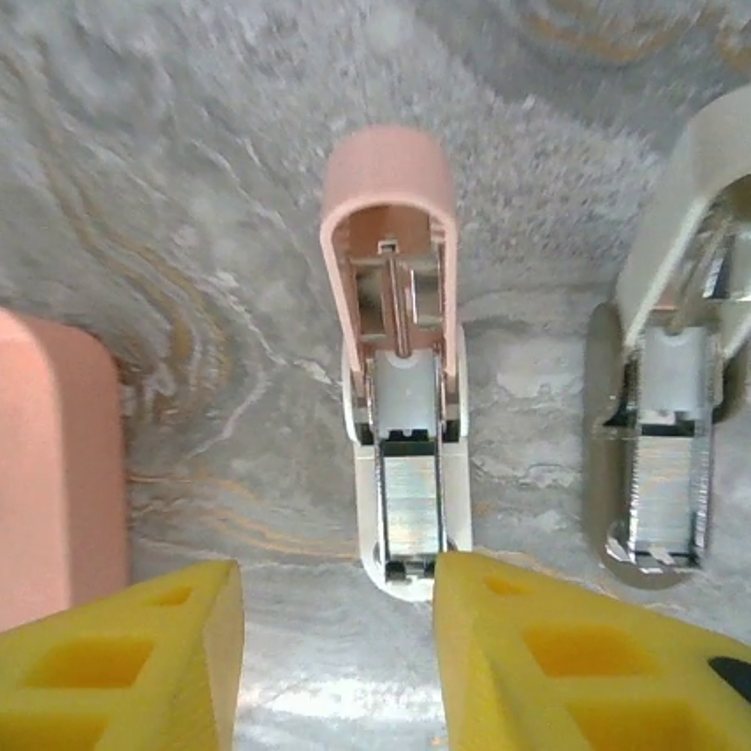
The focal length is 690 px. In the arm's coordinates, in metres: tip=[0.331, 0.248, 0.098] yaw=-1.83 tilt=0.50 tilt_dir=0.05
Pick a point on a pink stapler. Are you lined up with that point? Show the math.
Pink stapler: at (394, 417)
Where the gripper would land: (383, 492)
Error right in the picture ~ 0.003 m
Error up in the picture ~ 0.017 m
Picture right, in the arm's axes = (cos(yaw), sin(yaw)) = (cos(-1.83), sin(-1.83)) = (-0.256, -0.967)
Picture up, in the arm's axes = (-sin(yaw), cos(yaw)) = (0.967, -0.256)
Move = error right * picture right + error up * picture up = 0.003 * (-0.256, -0.967) + 0.017 * (0.967, -0.256) = (0.016, -0.007) m
Target = tip + move = (0.331, 0.248) + (0.016, -0.007) = (0.347, 0.241) m
Distance to move = sqrt(0.016**2 + (-0.007)**2) = 0.017 m
Lined up (within 0.02 m)? 0.017 < 0.02, so yes
